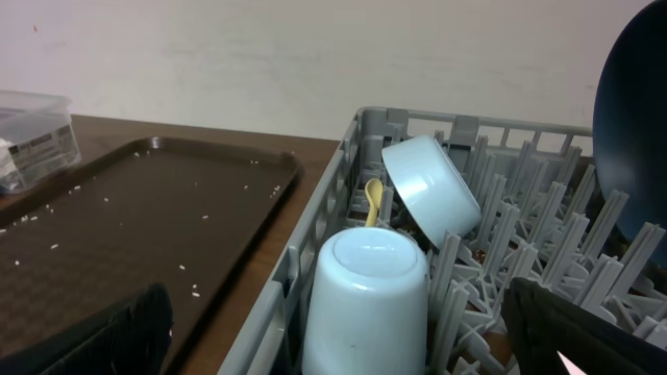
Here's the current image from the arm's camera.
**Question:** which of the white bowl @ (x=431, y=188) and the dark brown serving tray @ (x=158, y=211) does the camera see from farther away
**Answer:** the dark brown serving tray

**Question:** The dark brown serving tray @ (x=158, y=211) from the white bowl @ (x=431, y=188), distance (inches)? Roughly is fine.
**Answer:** around 13 in

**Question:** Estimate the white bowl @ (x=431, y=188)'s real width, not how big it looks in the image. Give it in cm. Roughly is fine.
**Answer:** around 5 cm

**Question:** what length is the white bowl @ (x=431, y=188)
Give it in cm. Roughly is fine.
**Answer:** around 10 cm

